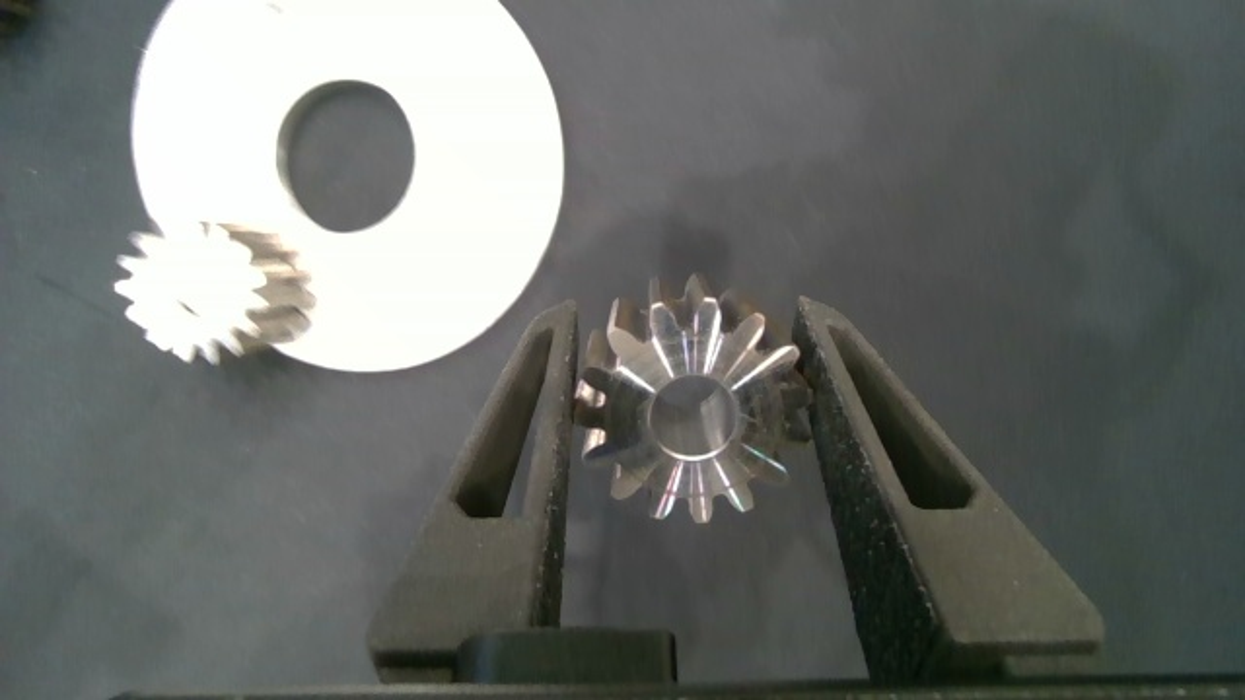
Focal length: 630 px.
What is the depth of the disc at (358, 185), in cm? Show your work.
True span ≈ 14.1 cm
Endpoints: (139, 185), (563, 185)
Span in pixels = 563 − 139 = 424 px
Depth = focal length × true span / span in pixels = 630 × 14.1 / 424 = 21.0 cm
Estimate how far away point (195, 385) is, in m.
0.22
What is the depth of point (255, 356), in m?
0.22
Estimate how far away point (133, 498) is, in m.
0.23
